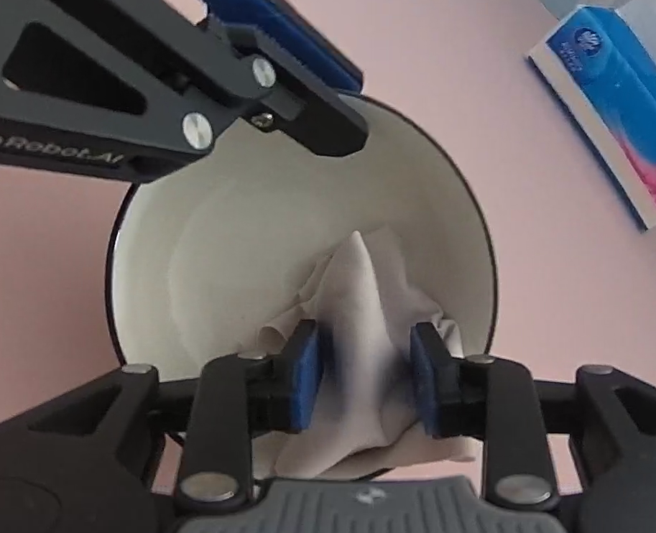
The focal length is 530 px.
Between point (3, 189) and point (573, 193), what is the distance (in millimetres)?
303

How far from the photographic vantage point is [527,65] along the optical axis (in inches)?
13.36

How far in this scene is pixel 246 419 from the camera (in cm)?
7.9

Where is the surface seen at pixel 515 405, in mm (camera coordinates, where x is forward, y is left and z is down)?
(82, -30, 24)

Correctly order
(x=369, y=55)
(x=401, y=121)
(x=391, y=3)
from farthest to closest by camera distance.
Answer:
(x=391, y=3) > (x=369, y=55) > (x=401, y=121)

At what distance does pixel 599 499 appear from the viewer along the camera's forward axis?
5.0cm

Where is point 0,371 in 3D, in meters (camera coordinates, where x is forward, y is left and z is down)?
(0.145, 0.104, 0.036)

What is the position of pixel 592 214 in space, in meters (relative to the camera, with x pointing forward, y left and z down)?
(0.304, -0.165, -0.030)

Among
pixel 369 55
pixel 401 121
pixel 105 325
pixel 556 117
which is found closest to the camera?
pixel 401 121

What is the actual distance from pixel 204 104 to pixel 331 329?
0.06 metres

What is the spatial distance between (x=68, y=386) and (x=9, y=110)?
116 mm

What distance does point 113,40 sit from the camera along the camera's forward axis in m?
0.09

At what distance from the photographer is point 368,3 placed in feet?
0.95

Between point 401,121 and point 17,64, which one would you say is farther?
point 401,121

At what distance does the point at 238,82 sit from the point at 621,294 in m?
0.28

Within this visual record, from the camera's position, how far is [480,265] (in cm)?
14.9

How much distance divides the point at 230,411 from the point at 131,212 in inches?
2.47

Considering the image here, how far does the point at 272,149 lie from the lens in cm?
14.7

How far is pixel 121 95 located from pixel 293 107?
5.5 centimetres

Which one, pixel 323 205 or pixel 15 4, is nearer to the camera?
pixel 15 4

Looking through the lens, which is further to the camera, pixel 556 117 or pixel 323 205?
pixel 556 117

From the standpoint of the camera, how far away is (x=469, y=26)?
0.33m

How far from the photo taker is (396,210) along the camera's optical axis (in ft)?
0.51
